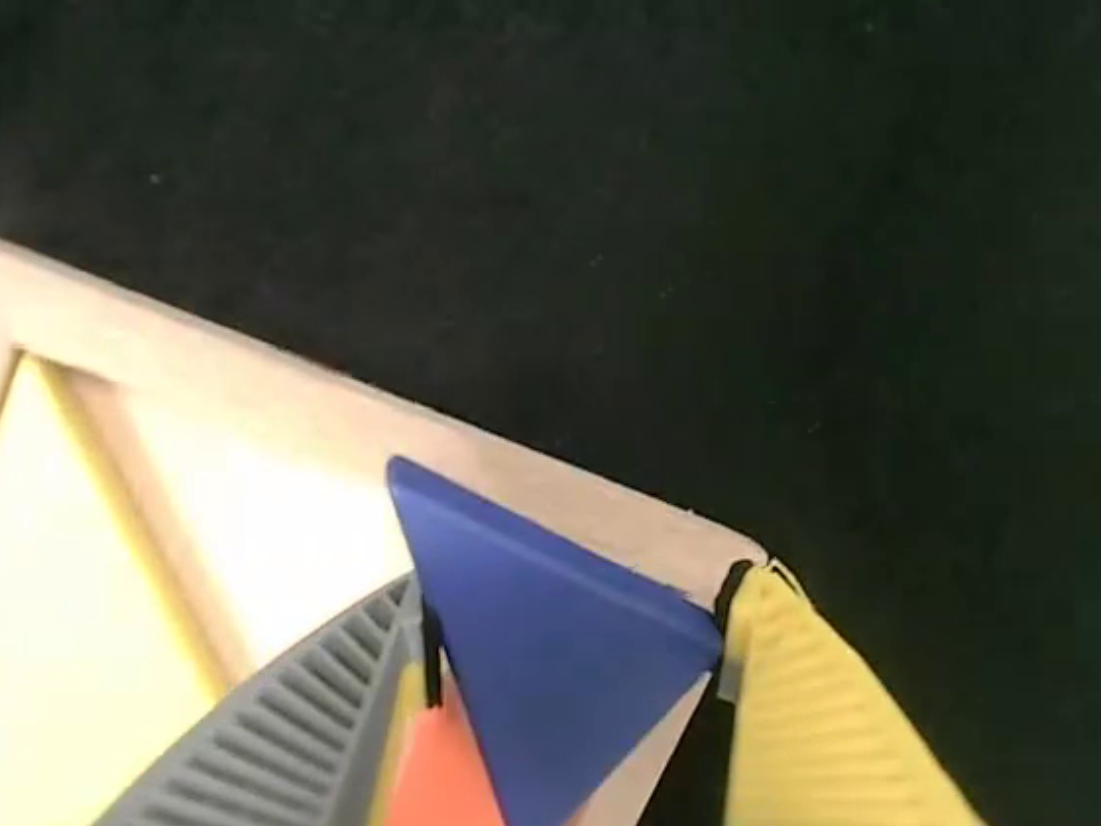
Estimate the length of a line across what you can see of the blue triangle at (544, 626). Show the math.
Real size ≈ 3.0 cm
Edge pixels: (450, 661), (661, 585)
Size in pixels = sqrt((661 - 450)^2 + (661 - 585)^2) = 224 px
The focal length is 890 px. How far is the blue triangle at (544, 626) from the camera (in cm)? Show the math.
Distance from the camera = focal length * real size / size in pixels = 890 * 3.0 / 224 = 11.9 cm
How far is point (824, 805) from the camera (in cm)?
8.4
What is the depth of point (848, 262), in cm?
13.6
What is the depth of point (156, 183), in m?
0.12
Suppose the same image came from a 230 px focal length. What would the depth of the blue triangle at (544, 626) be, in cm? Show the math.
Distance from the camera = focal length * real size / size in pixels = 230 * 3.0 / 224 = 3.1 cm
